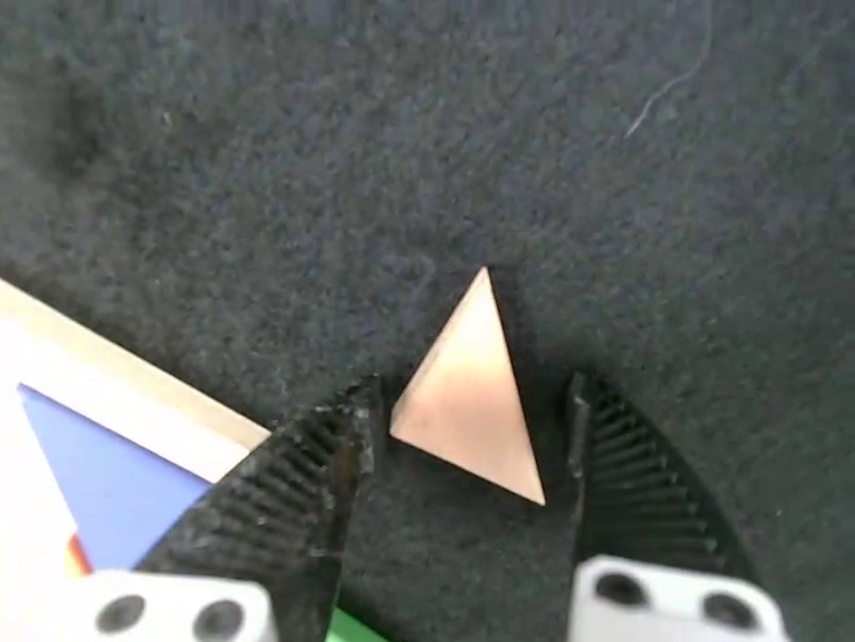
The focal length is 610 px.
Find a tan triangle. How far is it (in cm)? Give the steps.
Pixel: (458, 411)
Opposite edges: (391, 416), (516, 385)
Size in the image = sqrt((516 - 391)^2 + (416 - 385)^2) = 129 px
Real size: about 2.4 cm
Depth = focal length * real size / size in the image = 610 * 2.4 / 129 = 11.3 cm
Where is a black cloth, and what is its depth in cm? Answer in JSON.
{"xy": [262, 193], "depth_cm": 10.3}
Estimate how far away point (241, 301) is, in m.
0.110
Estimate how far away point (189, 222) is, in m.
0.104
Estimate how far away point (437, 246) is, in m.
0.108
